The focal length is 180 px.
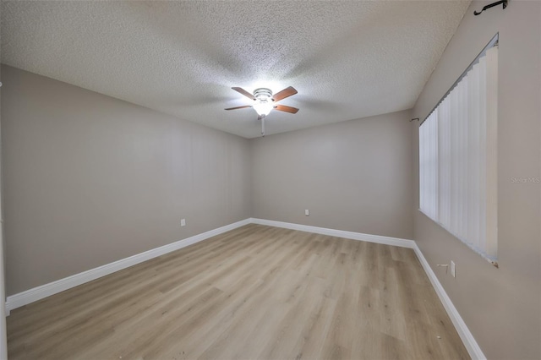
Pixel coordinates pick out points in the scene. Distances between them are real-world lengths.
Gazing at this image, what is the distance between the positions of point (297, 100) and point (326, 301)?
102 inches

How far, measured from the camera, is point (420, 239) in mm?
2600

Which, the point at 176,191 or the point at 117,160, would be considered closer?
the point at 117,160

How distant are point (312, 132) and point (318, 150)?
1.43ft

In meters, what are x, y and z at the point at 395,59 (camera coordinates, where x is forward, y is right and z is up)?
(1.76, 1.24, 1.20)

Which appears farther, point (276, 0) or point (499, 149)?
point (276, 0)

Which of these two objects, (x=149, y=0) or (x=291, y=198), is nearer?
(x=149, y=0)

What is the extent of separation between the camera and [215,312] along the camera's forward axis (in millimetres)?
1688

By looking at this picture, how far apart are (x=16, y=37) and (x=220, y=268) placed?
9.68 ft

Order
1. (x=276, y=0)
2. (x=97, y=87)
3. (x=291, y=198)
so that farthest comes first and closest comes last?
(x=291, y=198)
(x=97, y=87)
(x=276, y=0)

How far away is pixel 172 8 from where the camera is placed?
1.22m

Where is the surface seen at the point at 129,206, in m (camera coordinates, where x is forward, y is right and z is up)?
(2.65, -2.10, -0.40)

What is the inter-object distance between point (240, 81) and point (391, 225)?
3437mm

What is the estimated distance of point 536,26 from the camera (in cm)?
75

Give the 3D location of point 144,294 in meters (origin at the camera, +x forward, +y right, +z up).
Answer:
(1.96, -1.40, -1.27)

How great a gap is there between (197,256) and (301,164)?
283 centimetres

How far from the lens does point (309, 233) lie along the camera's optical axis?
3.96 m

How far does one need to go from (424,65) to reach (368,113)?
1380 millimetres

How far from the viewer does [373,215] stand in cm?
338

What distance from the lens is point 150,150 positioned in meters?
2.88

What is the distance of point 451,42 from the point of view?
4.90 feet

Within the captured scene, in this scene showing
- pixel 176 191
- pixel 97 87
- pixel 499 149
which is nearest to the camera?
pixel 499 149

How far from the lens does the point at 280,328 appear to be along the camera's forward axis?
1.50 meters
